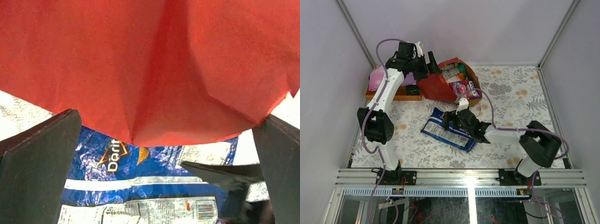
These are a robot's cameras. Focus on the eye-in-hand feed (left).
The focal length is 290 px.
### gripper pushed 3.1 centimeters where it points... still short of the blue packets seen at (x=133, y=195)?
Yes

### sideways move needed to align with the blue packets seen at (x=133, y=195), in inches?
2.0 inches to the left

